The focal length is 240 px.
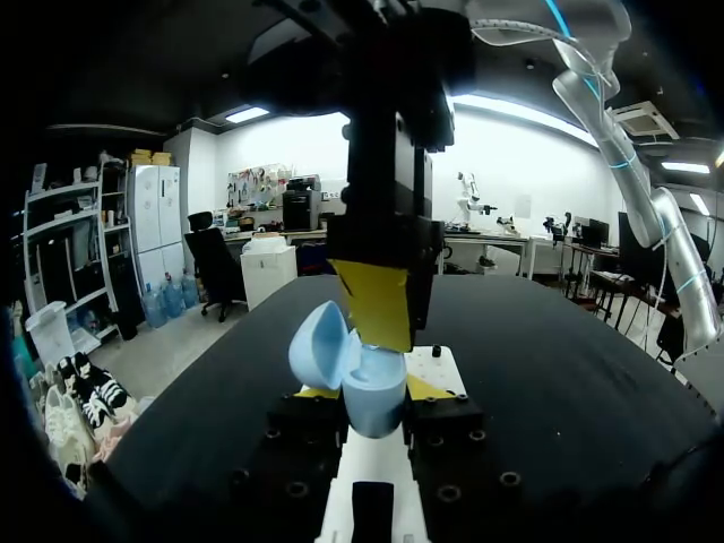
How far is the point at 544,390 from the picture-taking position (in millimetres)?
194

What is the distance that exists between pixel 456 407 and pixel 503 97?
3306mm

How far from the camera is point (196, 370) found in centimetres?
22.6

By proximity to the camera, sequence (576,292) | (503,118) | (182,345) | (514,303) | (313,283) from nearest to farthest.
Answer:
(514,303)
(313,283)
(182,345)
(576,292)
(503,118)

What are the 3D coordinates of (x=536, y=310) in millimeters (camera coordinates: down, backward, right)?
(51, -395, 312)

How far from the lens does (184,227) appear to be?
8.045 ft

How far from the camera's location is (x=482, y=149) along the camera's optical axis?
2612 millimetres

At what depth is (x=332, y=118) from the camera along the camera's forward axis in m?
2.65

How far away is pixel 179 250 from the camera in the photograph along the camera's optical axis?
94.87 inches

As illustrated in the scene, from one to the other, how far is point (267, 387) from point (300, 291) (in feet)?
1.08

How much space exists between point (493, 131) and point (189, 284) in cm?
445.7

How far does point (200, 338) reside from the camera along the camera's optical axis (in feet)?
5.46

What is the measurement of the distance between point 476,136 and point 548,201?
4.578 feet

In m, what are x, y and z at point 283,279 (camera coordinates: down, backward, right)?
(-0.044, -2.061, -0.868)

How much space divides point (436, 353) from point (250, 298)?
2265 millimetres

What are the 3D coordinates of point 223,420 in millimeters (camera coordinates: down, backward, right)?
(128, -163, -146)

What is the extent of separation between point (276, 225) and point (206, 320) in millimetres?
1532

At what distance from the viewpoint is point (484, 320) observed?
36.8 cm

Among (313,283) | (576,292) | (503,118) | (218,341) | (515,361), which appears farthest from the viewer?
(503,118)

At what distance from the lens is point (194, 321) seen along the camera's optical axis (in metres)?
1.95

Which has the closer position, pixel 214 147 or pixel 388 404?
pixel 388 404

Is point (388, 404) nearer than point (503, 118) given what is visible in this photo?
Yes

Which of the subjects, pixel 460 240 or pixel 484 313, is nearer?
pixel 484 313
